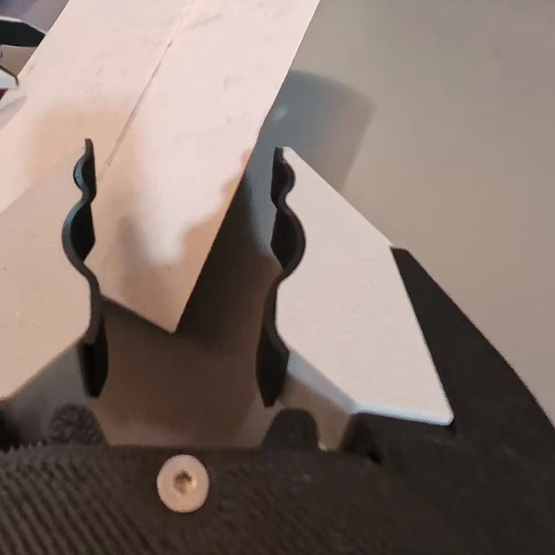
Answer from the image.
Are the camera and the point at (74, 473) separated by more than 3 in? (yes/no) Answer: no
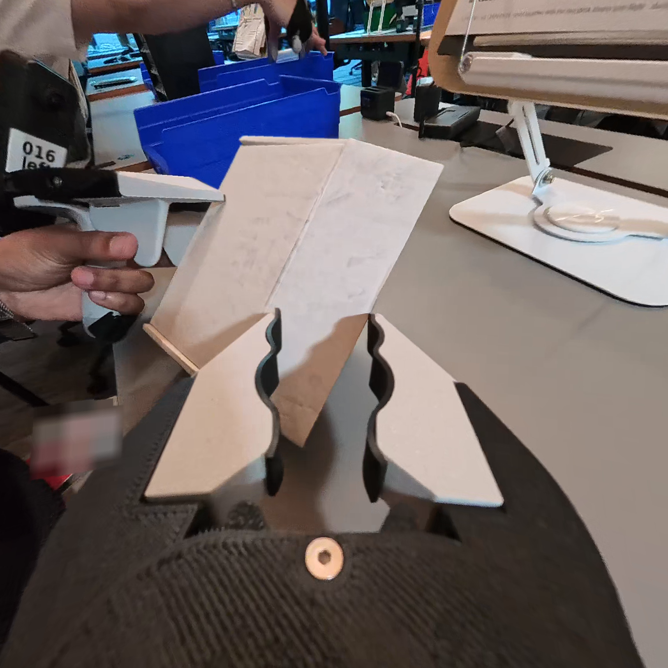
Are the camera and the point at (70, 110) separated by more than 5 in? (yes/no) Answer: yes
